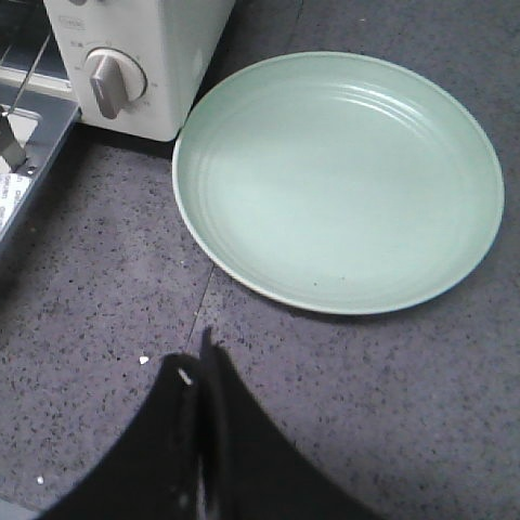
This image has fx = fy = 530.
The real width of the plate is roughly 193 mm.
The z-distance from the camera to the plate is 349 mm.
